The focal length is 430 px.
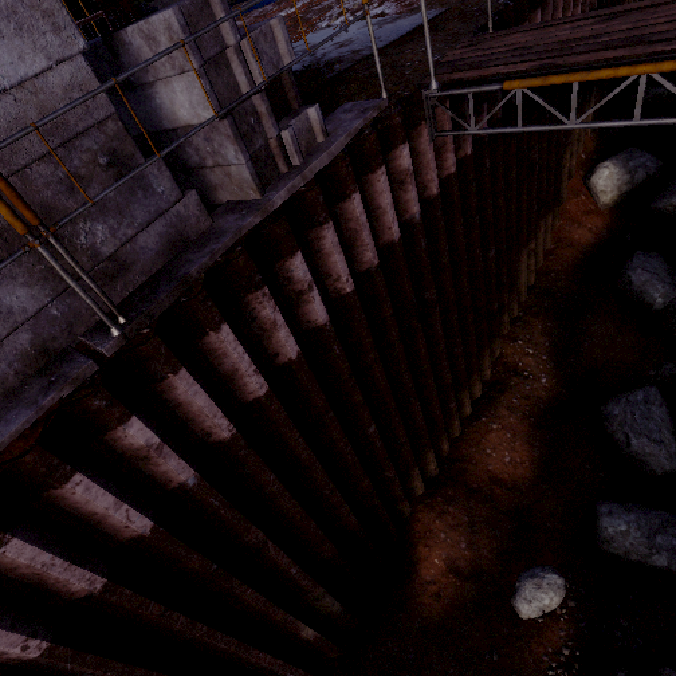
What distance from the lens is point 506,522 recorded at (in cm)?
778

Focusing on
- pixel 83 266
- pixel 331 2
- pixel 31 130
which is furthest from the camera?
pixel 331 2

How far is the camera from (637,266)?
8.59m

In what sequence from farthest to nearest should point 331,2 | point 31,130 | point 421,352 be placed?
1. point 331,2
2. point 421,352
3. point 31,130

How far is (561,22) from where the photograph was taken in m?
4.83

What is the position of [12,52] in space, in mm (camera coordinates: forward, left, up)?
(2634, 1990, 1734)

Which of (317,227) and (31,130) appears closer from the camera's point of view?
(31,130)

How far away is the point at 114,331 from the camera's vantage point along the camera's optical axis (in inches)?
122

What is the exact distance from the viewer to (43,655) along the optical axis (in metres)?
2.89

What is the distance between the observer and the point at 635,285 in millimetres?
8642

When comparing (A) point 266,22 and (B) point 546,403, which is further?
(B) point 546,403

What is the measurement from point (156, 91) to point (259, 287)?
189 centimetres

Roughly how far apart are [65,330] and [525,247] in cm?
849

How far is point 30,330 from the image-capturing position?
9.90 ft

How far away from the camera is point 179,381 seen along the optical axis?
3.27 m

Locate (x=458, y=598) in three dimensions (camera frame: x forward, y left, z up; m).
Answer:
(7.20, -2.04, -4.46)

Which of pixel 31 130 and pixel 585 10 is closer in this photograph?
pixel 31 130

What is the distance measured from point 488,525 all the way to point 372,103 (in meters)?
7.03

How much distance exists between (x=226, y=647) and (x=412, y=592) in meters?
3.87

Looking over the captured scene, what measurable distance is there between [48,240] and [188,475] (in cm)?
206

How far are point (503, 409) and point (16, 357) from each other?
26.8 ft

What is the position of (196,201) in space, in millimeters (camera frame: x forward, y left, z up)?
(3825, 1261, 1199)

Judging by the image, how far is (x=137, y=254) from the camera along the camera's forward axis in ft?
11.5
